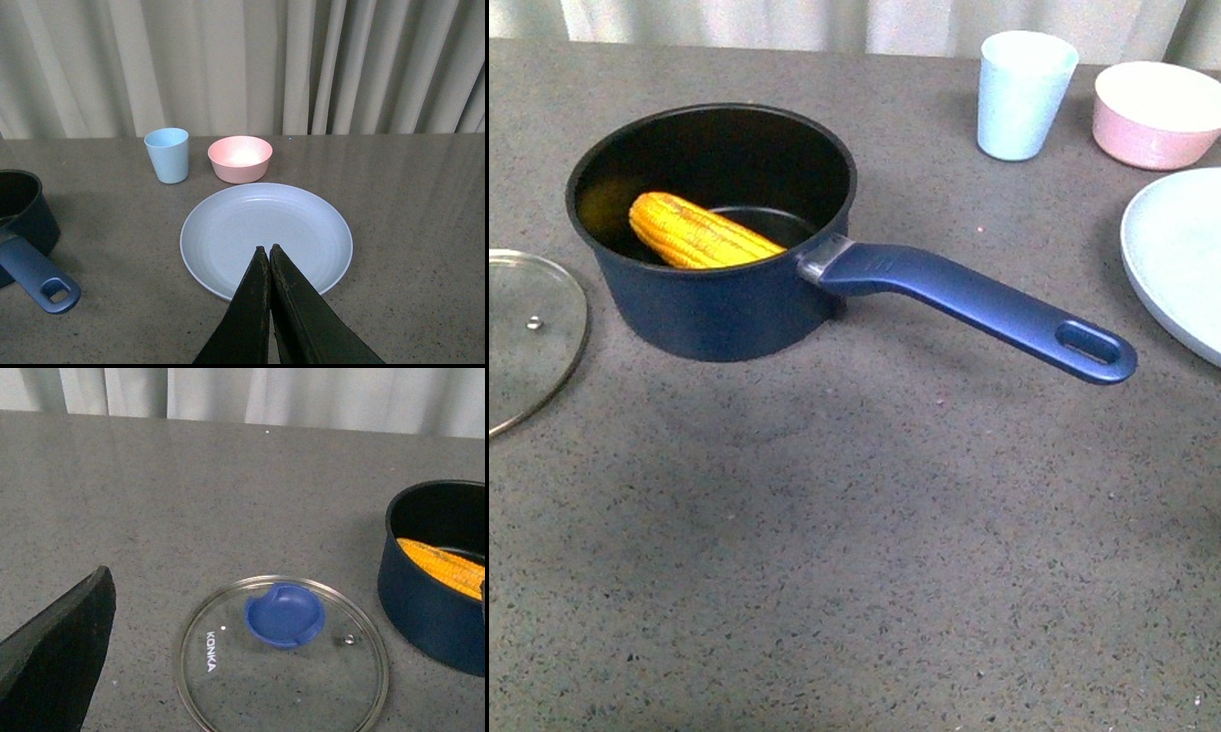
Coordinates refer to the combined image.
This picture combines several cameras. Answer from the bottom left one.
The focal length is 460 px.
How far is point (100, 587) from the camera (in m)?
0.092
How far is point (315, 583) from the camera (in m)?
0.428
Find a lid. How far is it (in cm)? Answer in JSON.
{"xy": [282, 668], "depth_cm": 35.2}
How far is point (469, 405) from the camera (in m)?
0.687
